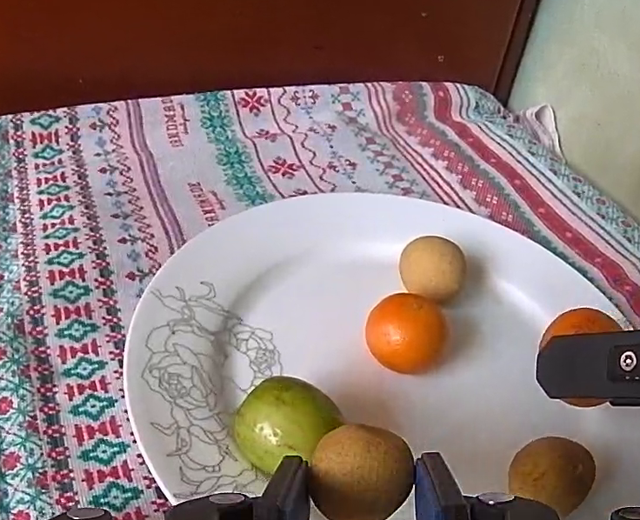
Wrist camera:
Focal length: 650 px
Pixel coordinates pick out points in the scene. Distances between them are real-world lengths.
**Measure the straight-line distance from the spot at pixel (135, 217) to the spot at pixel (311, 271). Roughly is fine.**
8 centimetres

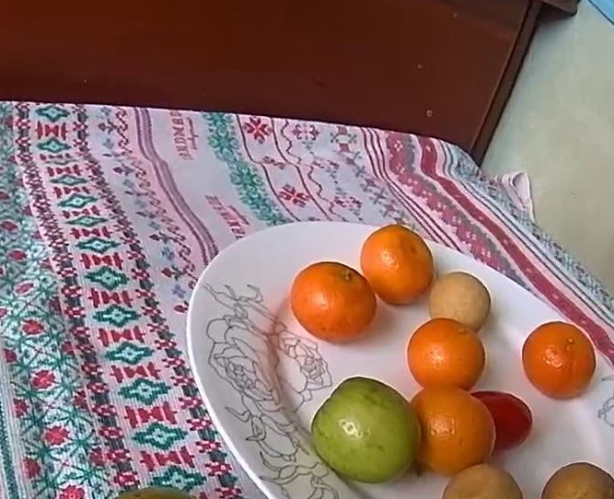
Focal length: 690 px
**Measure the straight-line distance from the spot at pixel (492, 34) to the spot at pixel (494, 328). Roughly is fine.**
23 centimetres

